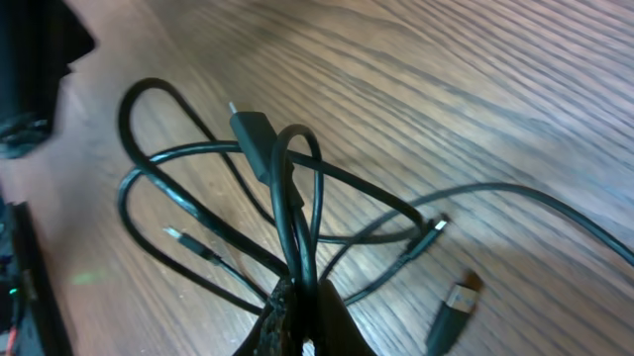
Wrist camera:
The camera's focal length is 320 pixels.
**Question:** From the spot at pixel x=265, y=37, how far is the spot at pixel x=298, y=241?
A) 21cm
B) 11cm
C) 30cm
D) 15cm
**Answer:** A)

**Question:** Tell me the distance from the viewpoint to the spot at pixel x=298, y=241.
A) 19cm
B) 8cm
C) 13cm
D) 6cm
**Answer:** B)

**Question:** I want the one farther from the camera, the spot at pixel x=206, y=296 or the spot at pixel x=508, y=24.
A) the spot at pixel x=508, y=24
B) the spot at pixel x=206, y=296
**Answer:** B)

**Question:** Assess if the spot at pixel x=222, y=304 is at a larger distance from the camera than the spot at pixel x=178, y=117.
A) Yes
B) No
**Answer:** B)

